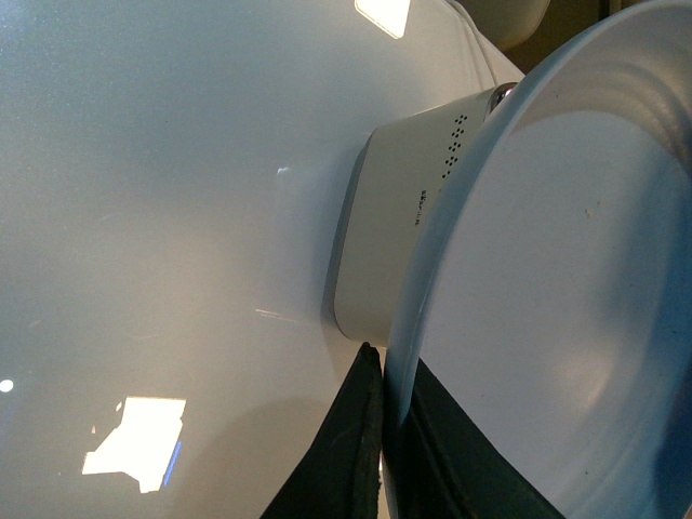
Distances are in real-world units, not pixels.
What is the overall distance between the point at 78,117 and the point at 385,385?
1.137ft

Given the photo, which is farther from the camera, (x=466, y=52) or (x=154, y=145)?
(x=466, y=52)

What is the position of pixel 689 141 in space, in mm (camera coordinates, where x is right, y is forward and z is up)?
(129, 161, 47)

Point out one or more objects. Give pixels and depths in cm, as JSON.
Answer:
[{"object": "plate", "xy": [573, 313], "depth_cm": 15.3}]

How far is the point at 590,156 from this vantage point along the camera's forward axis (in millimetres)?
138

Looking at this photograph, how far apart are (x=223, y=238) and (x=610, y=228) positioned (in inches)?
12.47

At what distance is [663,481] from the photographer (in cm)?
18.0

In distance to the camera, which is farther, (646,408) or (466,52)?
(466,52)

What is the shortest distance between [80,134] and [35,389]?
0.627 feet

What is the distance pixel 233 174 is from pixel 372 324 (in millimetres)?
189

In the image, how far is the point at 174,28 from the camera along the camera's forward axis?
36.7 centimetres

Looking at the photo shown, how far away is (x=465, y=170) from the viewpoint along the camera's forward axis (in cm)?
8.4

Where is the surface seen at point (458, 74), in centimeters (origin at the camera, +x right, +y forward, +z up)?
(15.8, 59.7, 26.6)

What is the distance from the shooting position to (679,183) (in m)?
0.169

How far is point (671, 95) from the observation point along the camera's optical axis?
0.143 metres

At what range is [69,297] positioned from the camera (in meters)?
0.321

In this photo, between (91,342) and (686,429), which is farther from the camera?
(91,342)

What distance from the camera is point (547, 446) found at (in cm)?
16.0
